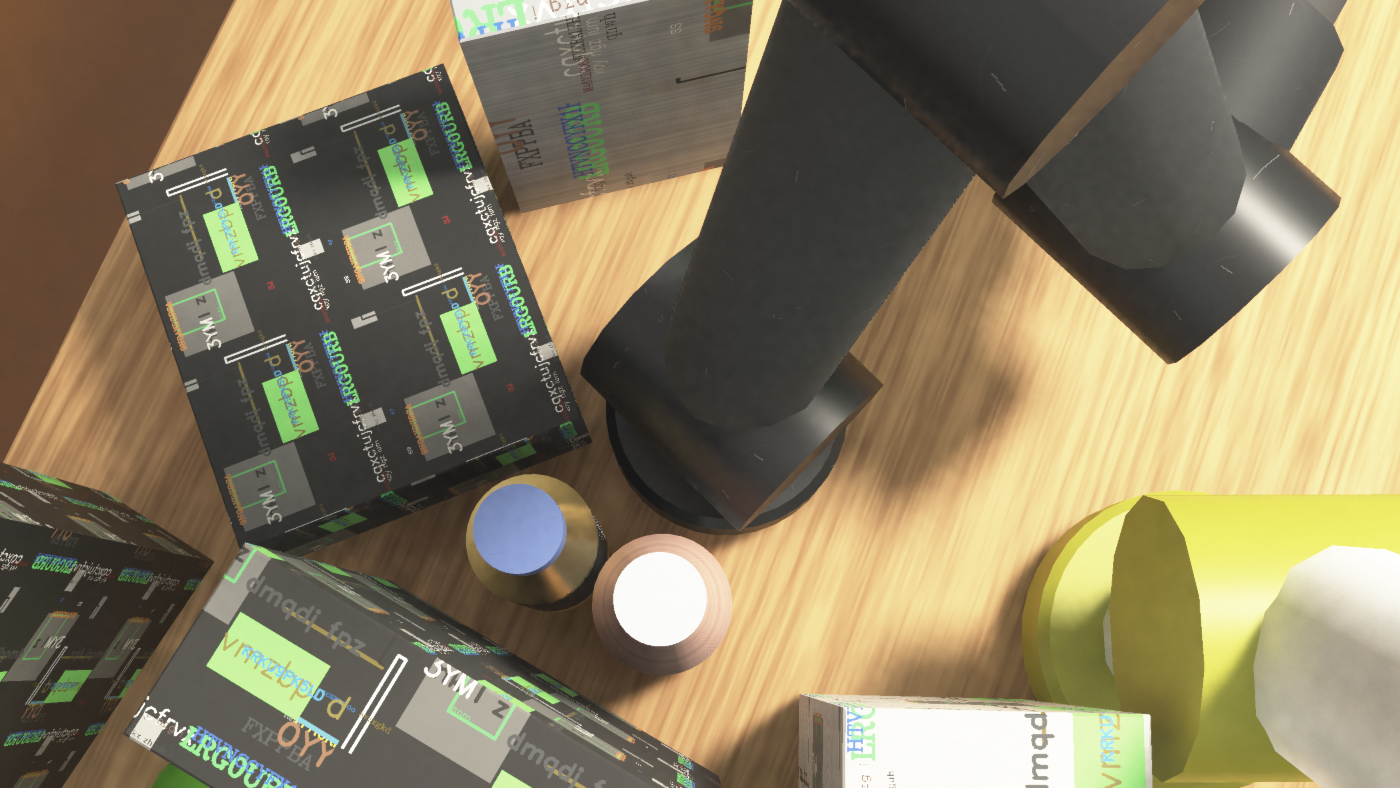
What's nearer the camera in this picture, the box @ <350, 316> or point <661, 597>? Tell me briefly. Point <661, 597>, it seems.
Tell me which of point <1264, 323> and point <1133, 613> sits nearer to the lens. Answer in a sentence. That's point <1133, 613>.
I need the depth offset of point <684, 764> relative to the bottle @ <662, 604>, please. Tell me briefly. Around 8.0 centimeters, I think.
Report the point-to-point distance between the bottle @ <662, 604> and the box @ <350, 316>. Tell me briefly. 18.7 centimeters or so.
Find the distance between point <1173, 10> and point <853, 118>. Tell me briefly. Close to 7.0 centimeters.
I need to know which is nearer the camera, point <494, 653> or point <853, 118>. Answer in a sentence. Point <853, 118> is the nearer one.
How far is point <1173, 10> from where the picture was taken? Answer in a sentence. The depth is 24.2 centimeters.
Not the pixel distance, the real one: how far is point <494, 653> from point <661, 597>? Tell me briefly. 10.4 centimeters or so.
